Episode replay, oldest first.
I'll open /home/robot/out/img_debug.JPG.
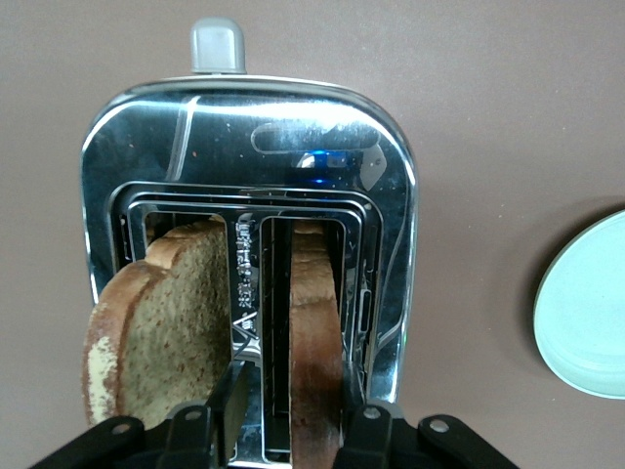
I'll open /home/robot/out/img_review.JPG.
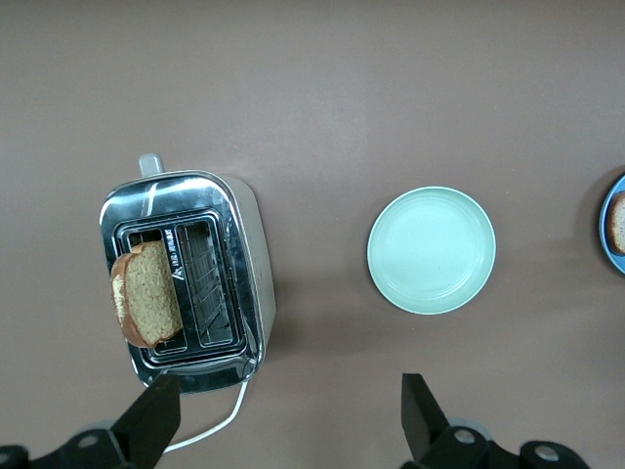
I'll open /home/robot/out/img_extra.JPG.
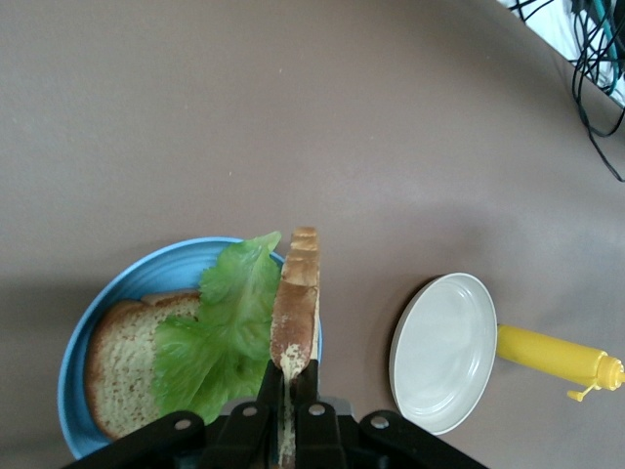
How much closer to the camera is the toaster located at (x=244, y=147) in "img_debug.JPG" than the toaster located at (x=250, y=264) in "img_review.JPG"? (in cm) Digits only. 26.6
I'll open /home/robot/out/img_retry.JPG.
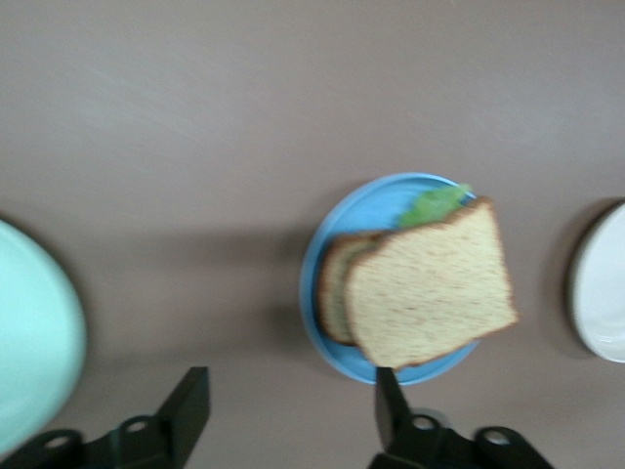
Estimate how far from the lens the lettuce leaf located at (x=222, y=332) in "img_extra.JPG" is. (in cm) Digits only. 27.6
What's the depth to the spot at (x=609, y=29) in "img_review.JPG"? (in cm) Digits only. 56.1
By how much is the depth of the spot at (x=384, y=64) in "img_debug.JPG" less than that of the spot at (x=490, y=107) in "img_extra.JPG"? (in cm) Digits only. 21.0
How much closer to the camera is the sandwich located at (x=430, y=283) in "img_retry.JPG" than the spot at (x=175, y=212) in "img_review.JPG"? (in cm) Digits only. 11.8
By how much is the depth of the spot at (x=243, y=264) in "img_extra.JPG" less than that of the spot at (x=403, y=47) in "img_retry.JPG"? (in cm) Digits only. 4.3
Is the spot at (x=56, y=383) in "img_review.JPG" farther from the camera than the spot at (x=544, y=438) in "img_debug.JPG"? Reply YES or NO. YES
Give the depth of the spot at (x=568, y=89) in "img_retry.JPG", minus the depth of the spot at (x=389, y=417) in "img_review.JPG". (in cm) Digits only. -25.8
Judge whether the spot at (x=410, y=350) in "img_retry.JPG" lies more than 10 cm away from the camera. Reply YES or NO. YES
